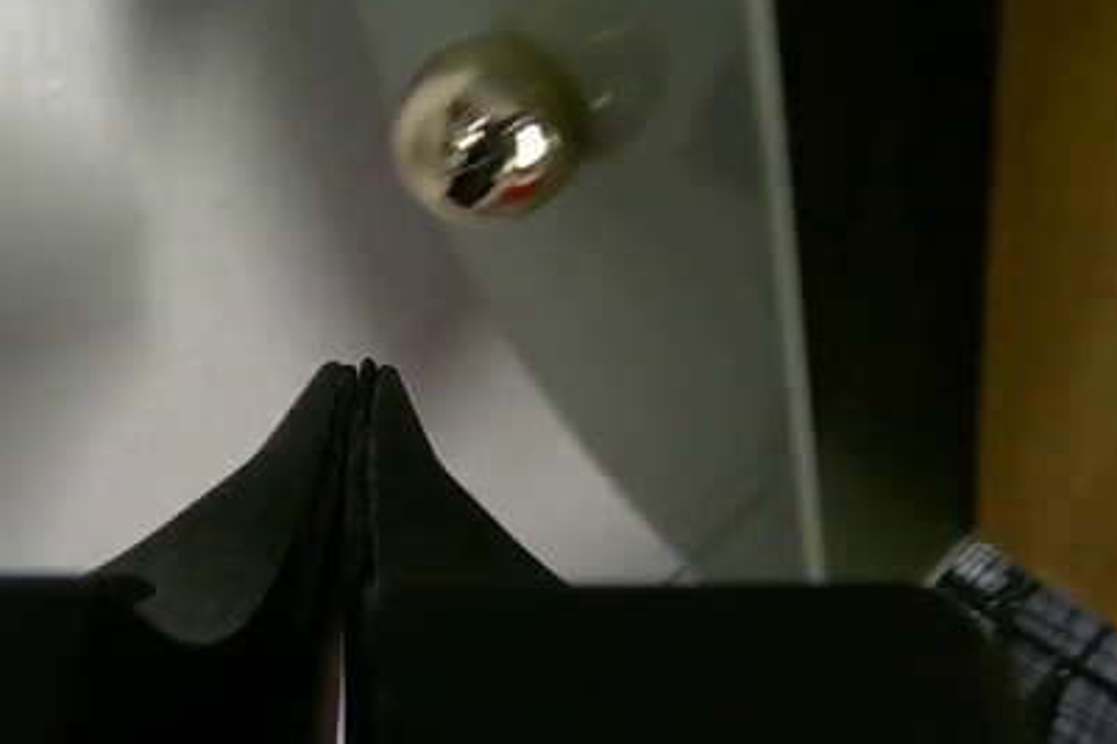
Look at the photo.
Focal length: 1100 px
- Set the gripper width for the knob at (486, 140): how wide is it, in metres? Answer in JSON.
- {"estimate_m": 0.023}
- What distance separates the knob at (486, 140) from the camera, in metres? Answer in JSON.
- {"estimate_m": 0.131}
